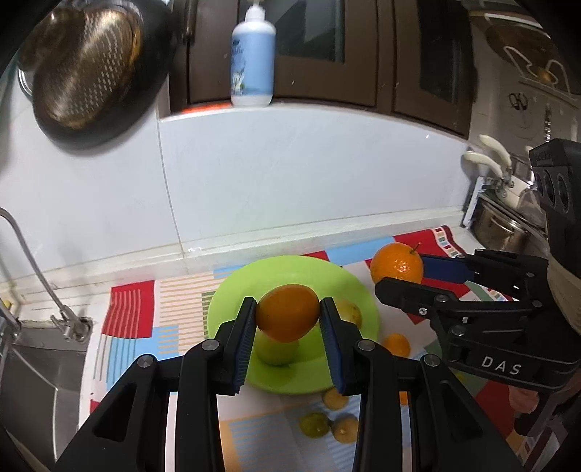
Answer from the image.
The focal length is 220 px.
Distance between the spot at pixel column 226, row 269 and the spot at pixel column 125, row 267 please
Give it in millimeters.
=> 175mm
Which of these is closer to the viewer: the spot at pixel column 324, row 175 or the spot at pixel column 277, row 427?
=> the spot at pixel column 277, row 427
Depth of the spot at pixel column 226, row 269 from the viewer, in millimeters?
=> 347mm
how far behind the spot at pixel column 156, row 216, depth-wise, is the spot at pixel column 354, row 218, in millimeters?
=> 119mm
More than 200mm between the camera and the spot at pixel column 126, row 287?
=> yes
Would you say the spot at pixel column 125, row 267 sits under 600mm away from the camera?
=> yes
